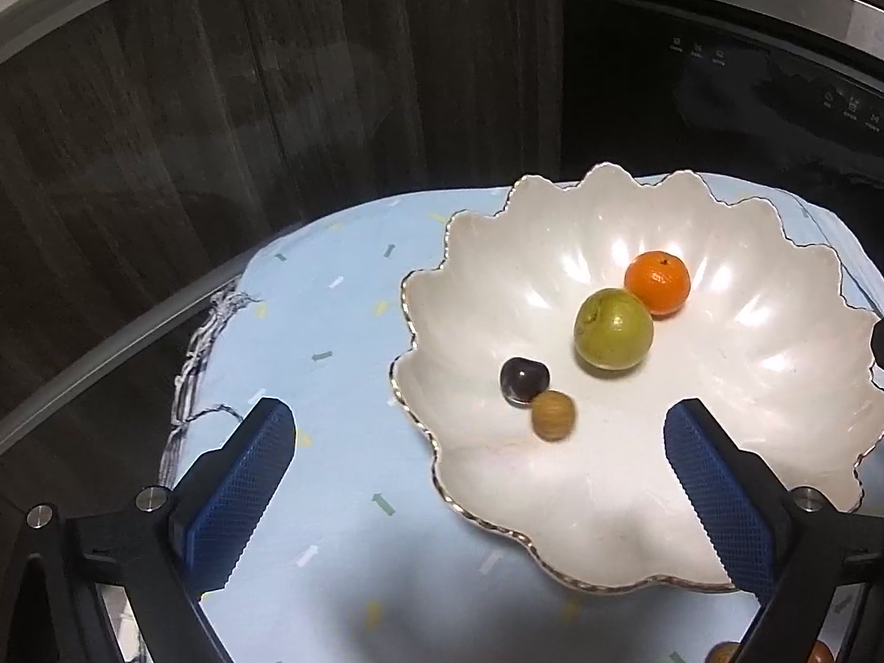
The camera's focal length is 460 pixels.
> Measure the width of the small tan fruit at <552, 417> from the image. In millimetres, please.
~24 mm.
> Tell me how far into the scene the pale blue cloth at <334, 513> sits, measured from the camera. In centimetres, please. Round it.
~22 cm.
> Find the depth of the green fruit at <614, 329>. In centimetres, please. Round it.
~25 cm.
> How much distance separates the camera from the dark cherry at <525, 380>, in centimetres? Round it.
~25 cm.
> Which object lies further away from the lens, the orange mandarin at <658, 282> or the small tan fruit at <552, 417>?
The orange mandarin.
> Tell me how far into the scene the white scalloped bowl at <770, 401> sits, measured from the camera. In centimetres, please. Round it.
~24 cm.
